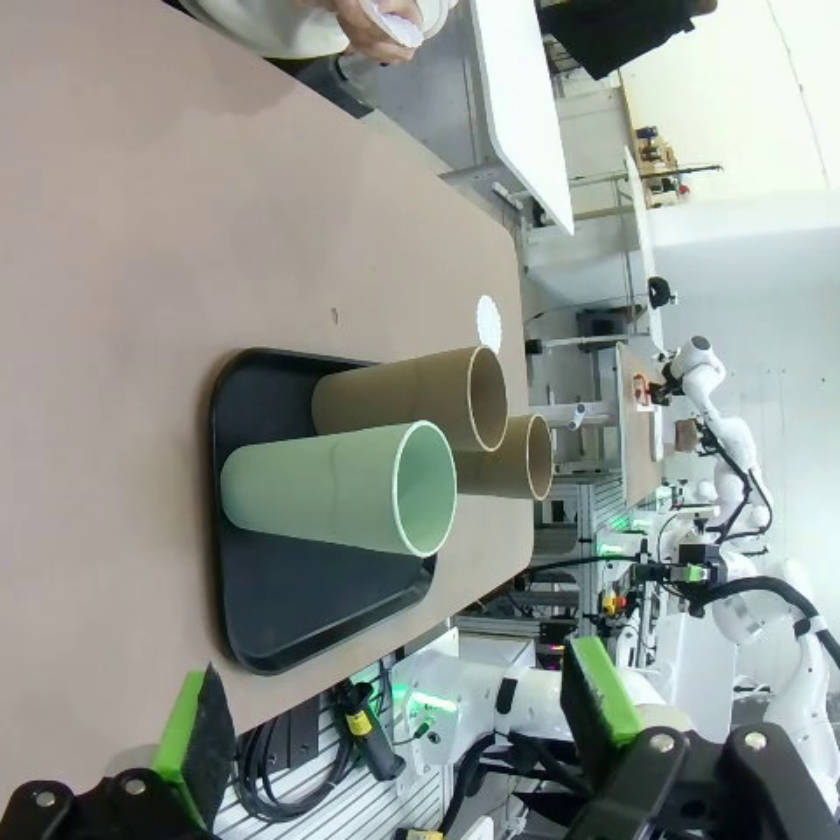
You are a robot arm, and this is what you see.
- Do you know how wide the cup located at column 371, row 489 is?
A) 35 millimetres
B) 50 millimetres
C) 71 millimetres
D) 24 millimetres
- C
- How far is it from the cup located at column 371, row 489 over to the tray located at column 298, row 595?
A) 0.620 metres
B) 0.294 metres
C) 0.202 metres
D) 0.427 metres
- C
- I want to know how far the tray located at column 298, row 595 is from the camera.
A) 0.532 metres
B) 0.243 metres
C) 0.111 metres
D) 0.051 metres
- A
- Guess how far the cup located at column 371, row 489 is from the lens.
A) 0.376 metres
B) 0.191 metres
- A
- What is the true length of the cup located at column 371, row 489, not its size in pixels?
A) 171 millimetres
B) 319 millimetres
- A
